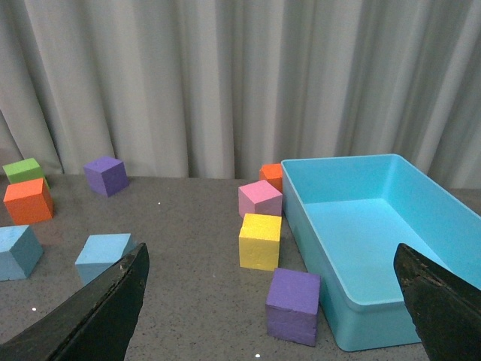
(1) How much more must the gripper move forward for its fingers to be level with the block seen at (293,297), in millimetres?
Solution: About 158 millimetres
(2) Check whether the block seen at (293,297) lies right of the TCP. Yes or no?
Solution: Yes
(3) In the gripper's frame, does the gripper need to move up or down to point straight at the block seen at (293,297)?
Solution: Down
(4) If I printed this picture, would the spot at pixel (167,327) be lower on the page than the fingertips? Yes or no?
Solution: Yes
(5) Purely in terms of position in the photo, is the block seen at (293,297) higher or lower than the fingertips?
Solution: Lower
